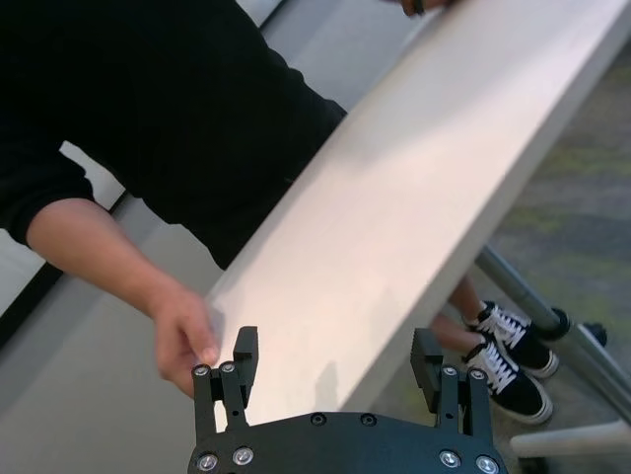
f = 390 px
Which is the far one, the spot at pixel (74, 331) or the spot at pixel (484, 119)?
My answer is the spot at pixel (74, 331).
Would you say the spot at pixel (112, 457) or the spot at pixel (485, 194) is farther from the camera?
The spot at pixel (112, 457) is further.
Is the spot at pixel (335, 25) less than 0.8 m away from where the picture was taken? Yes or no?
No.
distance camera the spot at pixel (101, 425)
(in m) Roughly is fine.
It's about 1.2 m away.
